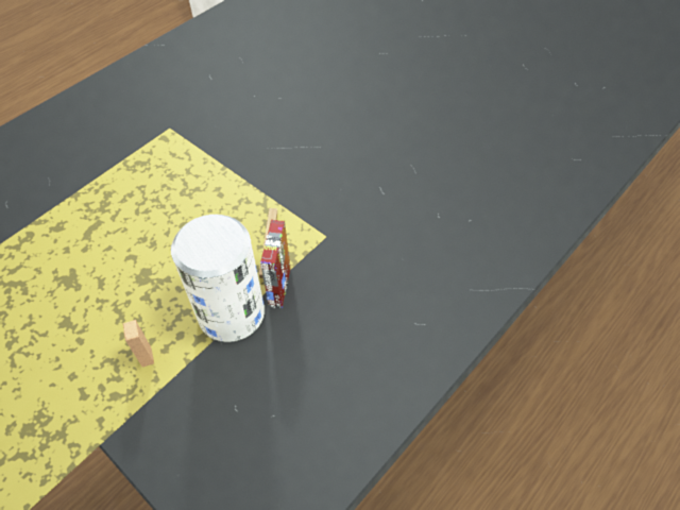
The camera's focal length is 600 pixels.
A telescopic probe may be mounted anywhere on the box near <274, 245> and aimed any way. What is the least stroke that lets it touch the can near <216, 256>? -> ~0.5 cm
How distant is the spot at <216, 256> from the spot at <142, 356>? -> ~13.6 cm
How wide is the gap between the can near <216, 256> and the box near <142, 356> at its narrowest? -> ~5.0 cm
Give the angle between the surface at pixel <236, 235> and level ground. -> ~0 deg
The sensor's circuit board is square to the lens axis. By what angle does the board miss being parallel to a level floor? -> ~35 deg
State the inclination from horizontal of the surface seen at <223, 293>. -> ~90 deg
